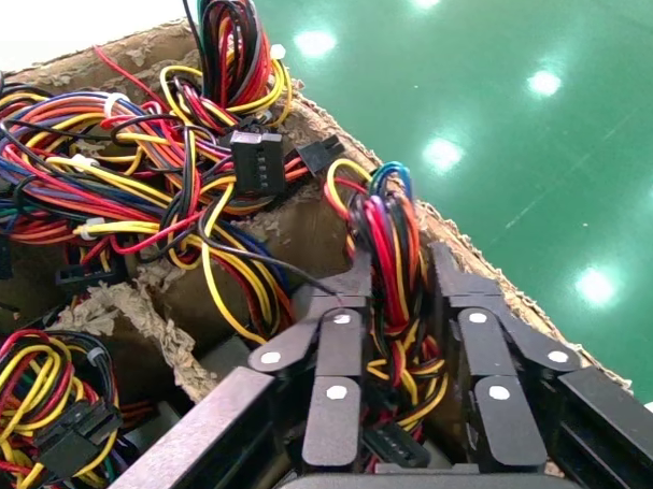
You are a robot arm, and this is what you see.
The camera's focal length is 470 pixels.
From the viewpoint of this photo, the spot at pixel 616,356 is 112.7 cm away.
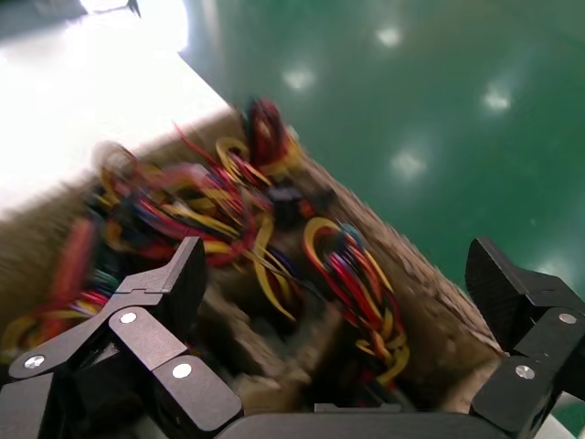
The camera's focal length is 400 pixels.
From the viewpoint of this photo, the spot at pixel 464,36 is 202.5 cm away.
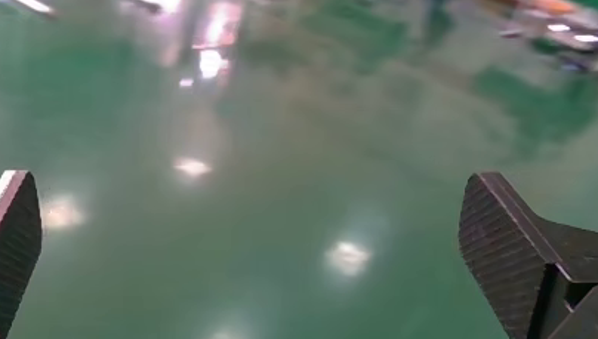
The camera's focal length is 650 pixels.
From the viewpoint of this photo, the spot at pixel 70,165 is 228.5 cm away.
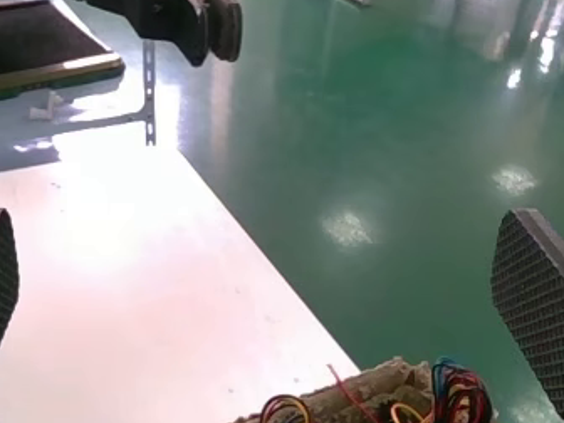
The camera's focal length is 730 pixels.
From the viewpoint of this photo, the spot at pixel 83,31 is 188.4 cm away.
